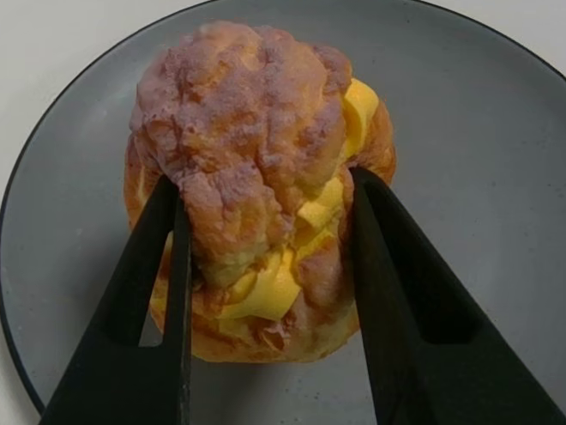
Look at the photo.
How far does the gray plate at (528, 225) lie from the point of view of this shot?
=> 21.2 centimetres.
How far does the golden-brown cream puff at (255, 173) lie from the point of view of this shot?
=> 10.6 centimetres.
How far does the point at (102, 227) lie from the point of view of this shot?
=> 20.2 centimetres.
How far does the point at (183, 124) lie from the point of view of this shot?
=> 10.4 centimetres.
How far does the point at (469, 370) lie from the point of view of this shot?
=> 7.6 centimetres.
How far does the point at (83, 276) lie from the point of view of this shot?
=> 18.9 centimetres.
